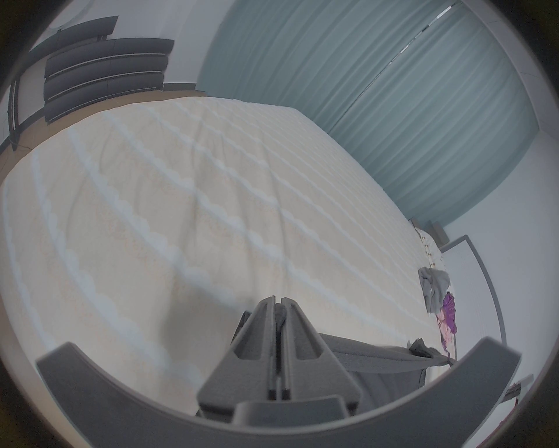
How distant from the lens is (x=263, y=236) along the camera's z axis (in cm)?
19.6

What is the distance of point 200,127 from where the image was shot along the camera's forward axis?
0.833 ft

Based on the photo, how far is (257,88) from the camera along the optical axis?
118.9 centimetres

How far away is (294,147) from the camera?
444mm

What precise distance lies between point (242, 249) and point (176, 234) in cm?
7.4

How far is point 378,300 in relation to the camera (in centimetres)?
25.6

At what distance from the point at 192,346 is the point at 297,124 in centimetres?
85.2

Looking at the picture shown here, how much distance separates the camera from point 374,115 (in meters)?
0.98

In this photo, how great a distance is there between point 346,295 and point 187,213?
0.26 metres

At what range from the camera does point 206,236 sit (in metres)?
0.15

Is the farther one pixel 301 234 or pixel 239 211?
pixel 301 234

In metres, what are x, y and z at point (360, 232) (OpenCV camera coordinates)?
(0.210, 0.022, 0.361)

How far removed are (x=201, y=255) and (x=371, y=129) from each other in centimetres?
154.2

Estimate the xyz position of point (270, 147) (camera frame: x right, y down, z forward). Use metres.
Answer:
(-0.021, -0.191, 0.352)

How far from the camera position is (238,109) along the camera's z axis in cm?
41.4

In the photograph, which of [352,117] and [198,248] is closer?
[198,248]

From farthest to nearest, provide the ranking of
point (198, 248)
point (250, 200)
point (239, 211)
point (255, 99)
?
point (255, 99), point (250, 200), point (239, 211), point (198, 248)

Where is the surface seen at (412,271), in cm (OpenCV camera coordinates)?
(55.2, 19.7, 47.8)

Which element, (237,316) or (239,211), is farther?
(239,211)

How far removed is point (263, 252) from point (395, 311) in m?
0.36

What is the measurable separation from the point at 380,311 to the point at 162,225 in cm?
38.9

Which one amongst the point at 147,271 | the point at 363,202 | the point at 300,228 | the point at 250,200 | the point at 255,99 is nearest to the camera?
the point at 147,271

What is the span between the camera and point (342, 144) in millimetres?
1242
